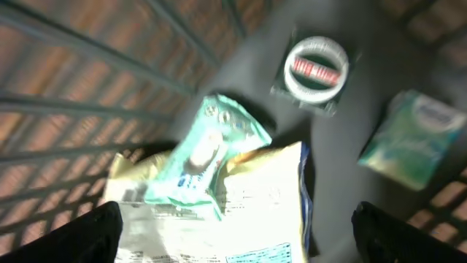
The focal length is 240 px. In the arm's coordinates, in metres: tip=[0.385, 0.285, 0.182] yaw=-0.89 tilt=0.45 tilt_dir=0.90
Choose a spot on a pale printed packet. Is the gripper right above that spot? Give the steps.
Pale printed packet: at (255, 197)
Where the gripper would land: (248, 165)
Offset right in the image ≈ 0.007 m
Offset up in the image ≈ -0.029 m
Image right, in the arm's axes = (cos(yaw), sin(yaw)) = (cos(-0.89), sin(-0.89)) = (0.629, -0.777)
Image up, in the arm's axes = (-sin(yaw), cos(yaw)) = (0.777, 0.629)
Move = offset right × image right + offset up × image up = 0.007 × (0.629, -0.777) + (-0.029) × (0.777, 0.629) = (-0.018, -0.024) m
New position = tip + move = (0.385, 0.285) + (-0.018, -0.024) = (0.367, 0.261) m
Distance to move = √((-0.018)² + (-0.024)²) = 0.030 m
Lined up (within 0.02 m)? 0.030 ≥ 0.02, so no
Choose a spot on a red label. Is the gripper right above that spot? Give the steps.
Red label: at (315, 67)
Where the gripper would land: (248, 165)
Offset right in the image ≈ 0.060 m
Offset up in the image ≈ 0.090 m
Image right, in the arm's axes = (cos(yaw), sin(yaw)) = (cos(-0.89), sin(-0.89)) = (0.629, -0.777)
Image up, in the arm's axes = (-sin(yaw), cos(yaw)) = (0.777, 0.629)
Move = offset right × image right + offset up × image up = 0.060 × (0.629, -0.777) + 0.090 × (0.777, 0.629) = (0.108, 0.010) m
New position = tip + move = (0.385, 0.285) + (0.108, 0.010) = (0.493, 0.295) m
Distance to move = √(0.108² + 0.010²) = 0.108 m
Lined up (within 0.02 m)? 0.108 ≥ 0.02, so no
